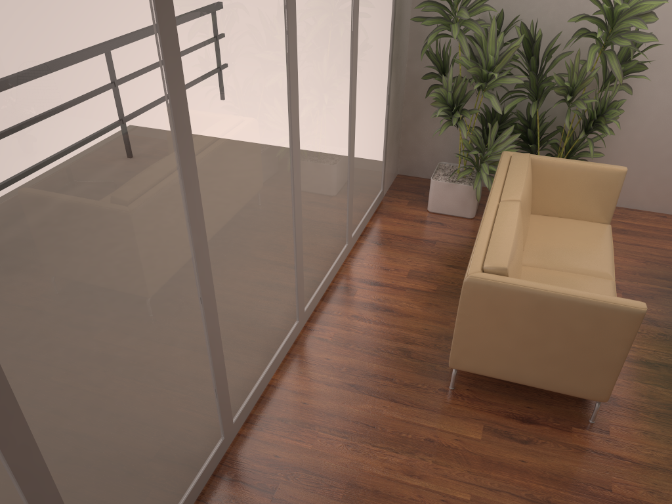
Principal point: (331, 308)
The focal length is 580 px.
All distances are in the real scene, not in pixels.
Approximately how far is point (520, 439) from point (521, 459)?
0.13 m

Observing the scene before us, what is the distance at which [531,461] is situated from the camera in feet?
9.85

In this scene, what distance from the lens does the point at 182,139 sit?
6.70ft

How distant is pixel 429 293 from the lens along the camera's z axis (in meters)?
4.19

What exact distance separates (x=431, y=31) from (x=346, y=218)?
1981 mm

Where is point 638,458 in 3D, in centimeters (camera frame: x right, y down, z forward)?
(160, 78, 302)

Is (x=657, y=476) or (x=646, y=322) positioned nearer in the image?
(x=657, y=476)

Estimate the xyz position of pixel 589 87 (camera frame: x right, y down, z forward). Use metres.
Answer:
(2.15, -1.84, 4.82)

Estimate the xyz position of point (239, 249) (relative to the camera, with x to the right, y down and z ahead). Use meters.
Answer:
(-0.43, -0.27, 2.69)

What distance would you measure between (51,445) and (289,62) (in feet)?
6.58

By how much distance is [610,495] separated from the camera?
2844mm

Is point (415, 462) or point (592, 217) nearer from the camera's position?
point (415, 462)

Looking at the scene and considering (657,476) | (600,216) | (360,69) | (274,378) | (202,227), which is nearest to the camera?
(202,227)

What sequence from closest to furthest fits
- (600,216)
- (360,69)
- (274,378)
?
1. (274,378)
2. (360,69)
3. (600,216)

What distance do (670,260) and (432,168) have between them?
2245 mm

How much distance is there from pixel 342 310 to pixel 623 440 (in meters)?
1.88

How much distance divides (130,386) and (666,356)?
10.7ft

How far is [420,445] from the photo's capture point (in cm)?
308

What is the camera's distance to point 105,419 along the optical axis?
1.96 m

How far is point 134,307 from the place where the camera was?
1.99 metres

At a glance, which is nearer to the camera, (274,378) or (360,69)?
(274,378)

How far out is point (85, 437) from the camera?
188 centimetres
